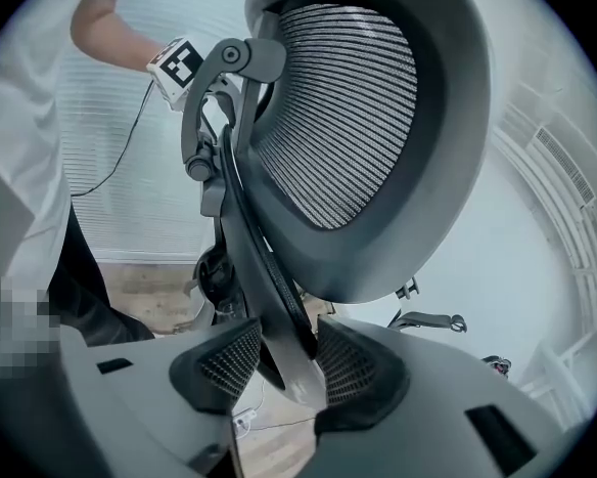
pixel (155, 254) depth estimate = 0.90 meters.
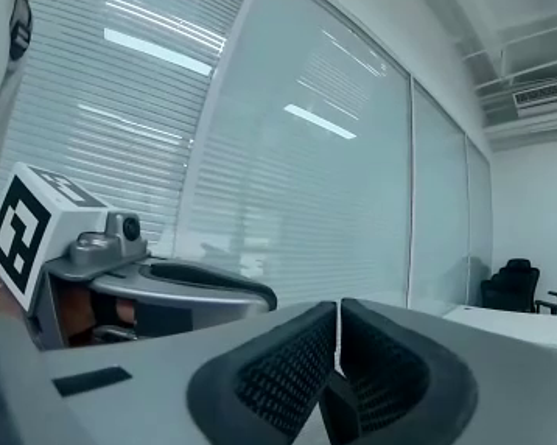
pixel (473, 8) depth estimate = 1.27 meters.
